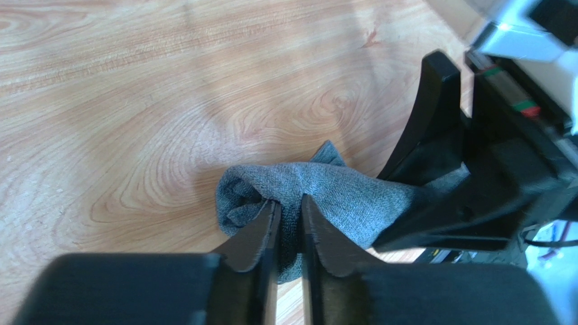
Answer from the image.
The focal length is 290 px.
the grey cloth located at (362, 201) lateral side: right
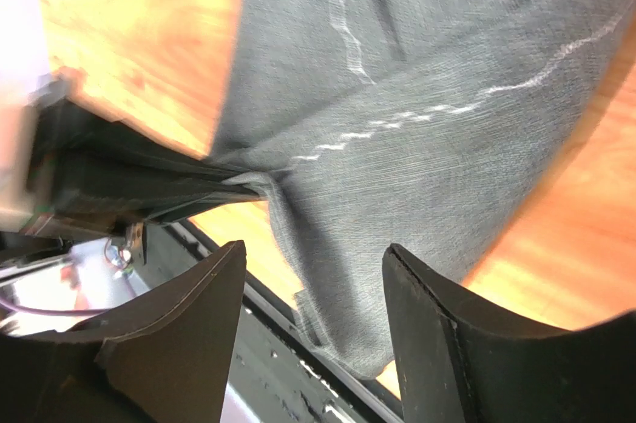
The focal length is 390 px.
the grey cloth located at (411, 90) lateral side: right
